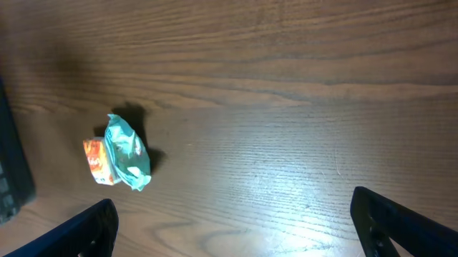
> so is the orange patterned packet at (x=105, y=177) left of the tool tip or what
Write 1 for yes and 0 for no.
1
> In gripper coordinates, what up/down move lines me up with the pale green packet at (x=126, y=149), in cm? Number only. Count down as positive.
9.4
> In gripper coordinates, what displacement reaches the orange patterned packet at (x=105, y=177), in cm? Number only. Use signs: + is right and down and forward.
-18.9, 14.8, 22.0
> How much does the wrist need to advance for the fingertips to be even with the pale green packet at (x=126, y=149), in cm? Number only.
21.4
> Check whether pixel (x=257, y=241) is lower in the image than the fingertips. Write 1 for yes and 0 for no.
1
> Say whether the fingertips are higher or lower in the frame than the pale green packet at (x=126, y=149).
lower
